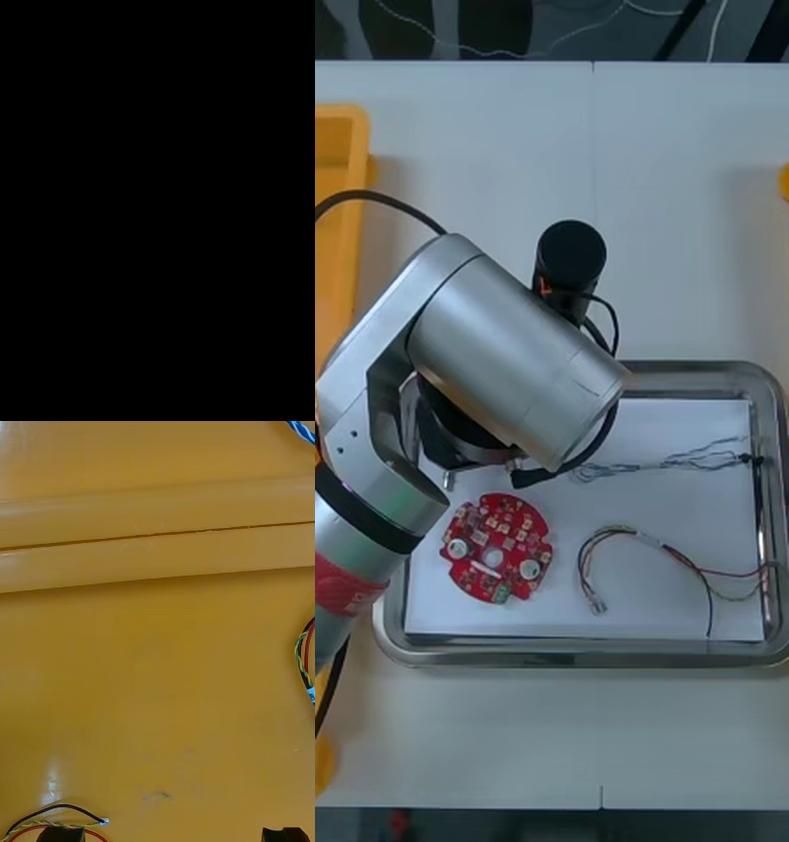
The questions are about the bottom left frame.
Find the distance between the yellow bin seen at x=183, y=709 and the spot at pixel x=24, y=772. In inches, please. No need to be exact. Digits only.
4

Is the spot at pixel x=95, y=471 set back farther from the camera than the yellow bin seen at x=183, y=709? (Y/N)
N

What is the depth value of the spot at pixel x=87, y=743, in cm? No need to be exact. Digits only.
24

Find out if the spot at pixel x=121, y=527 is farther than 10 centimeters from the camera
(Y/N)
Y

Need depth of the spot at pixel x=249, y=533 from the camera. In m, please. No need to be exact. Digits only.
0.14

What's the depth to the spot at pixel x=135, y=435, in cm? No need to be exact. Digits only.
19

